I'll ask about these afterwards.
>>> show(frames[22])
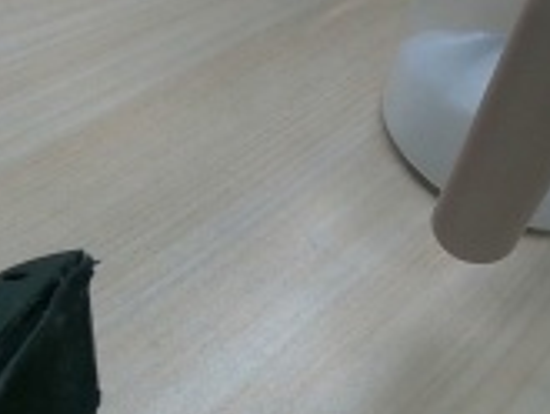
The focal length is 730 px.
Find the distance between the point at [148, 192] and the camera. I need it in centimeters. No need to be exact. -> Approximately 18 centimeters.
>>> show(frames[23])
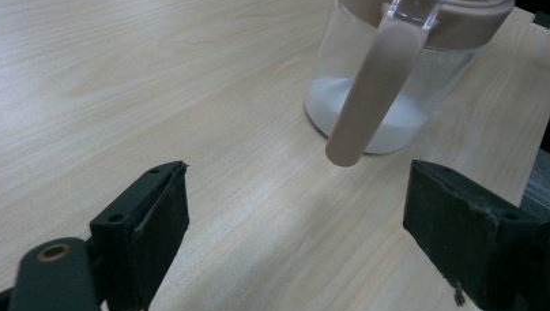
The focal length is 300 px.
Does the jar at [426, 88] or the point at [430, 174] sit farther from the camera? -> The jar at [426, 88].
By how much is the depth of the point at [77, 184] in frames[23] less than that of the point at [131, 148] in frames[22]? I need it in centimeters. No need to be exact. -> 4 centimeters.
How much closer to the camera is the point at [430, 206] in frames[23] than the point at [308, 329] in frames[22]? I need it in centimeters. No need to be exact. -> 8 centimeters.
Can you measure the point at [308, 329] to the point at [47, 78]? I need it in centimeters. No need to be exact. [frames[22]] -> Approximately 10 centimeters.
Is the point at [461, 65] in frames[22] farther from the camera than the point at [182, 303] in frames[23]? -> Yes.
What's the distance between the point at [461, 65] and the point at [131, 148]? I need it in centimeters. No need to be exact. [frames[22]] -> Approximately 8 centimeters.
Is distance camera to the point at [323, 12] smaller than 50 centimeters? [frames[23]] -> Yes.
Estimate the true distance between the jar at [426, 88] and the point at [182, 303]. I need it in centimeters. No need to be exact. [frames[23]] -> Approximately 15 centimeters.
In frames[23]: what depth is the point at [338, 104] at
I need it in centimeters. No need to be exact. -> Approximately 17 centimeters.
